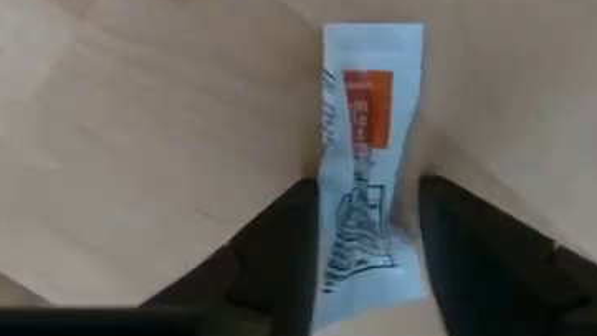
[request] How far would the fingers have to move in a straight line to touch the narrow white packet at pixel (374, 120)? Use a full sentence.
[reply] From the fingertips, the distance to the narrow white packet at pixel (374, 120) comes to 0.020 m.
